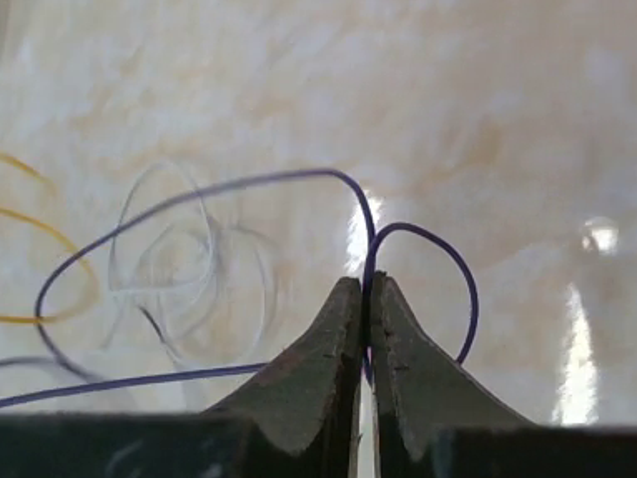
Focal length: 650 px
### What depth does the camera see the surface at (x=330, y=60) at?
29.4 cm.

### From where this photo was taken, how far away is the surface at (x=496, y=337)?
25.2 cm.

### distance from camera to the surface at (x=20, y=357)?
42.1 cm.

### Distance of the surface at (x=528, y=253) from the lens?
24.5 cm.

### I need to know if the surface at (x=504, y=112) is closer than 40 cm to the camera.
Yes.

### Please report the distance between the lens and the surface at (x=636, y=114).
22.2 cm.

### Any idea how far the surface at (x=20, y=357) is from the surface at (x=636, y=114)?
37.4 cm.

### If I'm looking through this camera, how far away is the surface at (x=503, y=308)?
25.0 cm.

